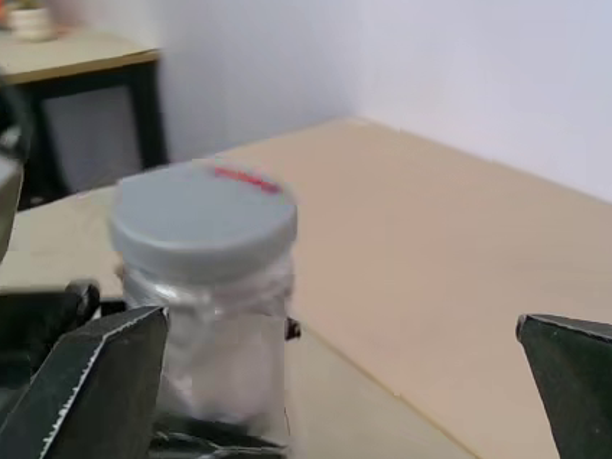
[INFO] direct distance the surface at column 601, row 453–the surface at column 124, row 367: 0.067 m.
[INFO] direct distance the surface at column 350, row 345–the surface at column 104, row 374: 0.356 m.
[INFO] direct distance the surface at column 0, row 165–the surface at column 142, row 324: 0.099 m.
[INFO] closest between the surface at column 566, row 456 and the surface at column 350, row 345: The surface at column 566, row 456.
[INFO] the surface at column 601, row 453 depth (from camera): 0.076 m.
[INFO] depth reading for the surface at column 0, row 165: 0.159 m.
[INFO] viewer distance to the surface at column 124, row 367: 0.078 m.
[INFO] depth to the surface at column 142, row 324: 0.087 m.
